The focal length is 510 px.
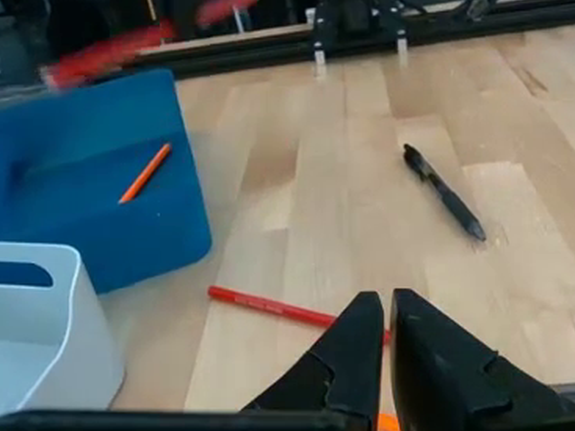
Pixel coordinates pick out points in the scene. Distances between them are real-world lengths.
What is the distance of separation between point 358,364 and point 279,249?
0.301 metres

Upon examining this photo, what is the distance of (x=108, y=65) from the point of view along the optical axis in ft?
0.820

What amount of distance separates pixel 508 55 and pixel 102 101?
0.455 meters

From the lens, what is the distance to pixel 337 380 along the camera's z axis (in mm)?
65

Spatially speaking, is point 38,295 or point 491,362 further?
point 38,295

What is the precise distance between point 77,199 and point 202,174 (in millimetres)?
115

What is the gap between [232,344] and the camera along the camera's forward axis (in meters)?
0.306

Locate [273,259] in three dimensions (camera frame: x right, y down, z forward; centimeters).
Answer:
(-0.9, 3.1, 36.1)

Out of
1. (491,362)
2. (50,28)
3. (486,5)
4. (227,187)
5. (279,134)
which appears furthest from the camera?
(50,28)

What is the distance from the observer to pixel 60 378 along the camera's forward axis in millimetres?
248

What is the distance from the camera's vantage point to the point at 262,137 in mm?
519

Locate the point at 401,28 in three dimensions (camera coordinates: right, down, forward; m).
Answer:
(0.147, -0.239, 0.642)

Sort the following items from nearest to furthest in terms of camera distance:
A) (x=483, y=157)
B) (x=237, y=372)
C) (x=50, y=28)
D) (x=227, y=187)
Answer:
1. (x=237, y=372)
2. (x=483, y=157)
3. (x=227, y=187)
4. (x=50, y=28)

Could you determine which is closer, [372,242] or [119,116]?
[372,242]

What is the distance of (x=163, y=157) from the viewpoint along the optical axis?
0.511 metres

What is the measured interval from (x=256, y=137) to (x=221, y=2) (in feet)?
0.805

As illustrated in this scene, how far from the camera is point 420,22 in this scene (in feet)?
2.137

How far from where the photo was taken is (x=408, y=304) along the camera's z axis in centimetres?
9.3

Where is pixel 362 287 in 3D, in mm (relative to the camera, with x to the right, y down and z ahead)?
(49, 46, 321)

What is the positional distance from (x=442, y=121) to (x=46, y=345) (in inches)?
14.75

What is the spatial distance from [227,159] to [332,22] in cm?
29.1

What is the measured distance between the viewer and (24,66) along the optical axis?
3.395 m

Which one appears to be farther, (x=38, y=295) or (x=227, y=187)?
(x=227, y=187)
